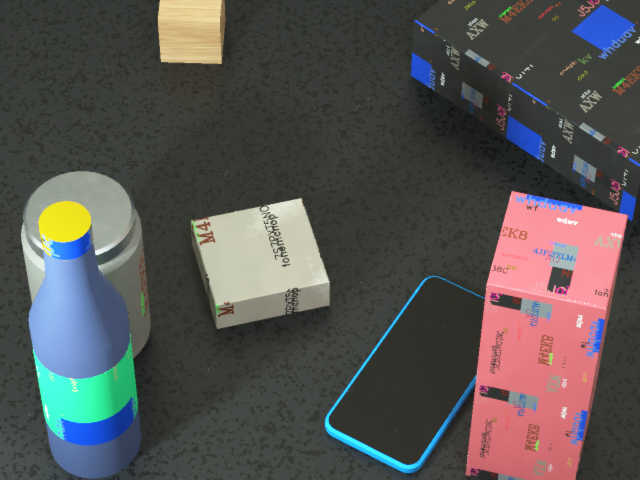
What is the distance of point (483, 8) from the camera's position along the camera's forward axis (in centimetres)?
158.5

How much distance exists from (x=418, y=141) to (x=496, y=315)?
1.113 feet

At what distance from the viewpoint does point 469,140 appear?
158.7 centimetres

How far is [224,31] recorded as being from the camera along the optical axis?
65.05 inches

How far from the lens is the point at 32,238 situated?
1.366 m

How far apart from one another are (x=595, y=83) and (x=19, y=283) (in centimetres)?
42.8

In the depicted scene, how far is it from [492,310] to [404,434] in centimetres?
18.4

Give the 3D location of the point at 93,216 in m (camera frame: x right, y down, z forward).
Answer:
(-0.143, -0.015, 1.376)

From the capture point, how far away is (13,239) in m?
1.529

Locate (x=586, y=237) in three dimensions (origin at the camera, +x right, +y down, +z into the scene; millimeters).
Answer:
(155, -1, 1269)

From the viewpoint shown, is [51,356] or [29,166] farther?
[29,166]

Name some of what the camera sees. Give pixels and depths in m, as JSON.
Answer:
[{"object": "phone", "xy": [413, 377], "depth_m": 1.450}, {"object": "bottle", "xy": [83, 351], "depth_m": 1.300}]

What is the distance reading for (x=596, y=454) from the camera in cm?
142.4

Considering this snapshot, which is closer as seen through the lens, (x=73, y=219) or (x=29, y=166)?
(x=73, y=219)

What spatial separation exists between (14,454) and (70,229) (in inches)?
9.36

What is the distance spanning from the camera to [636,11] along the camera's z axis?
1584mm

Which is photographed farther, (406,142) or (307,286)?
(406,142)

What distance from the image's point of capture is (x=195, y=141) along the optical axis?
1.585 meters
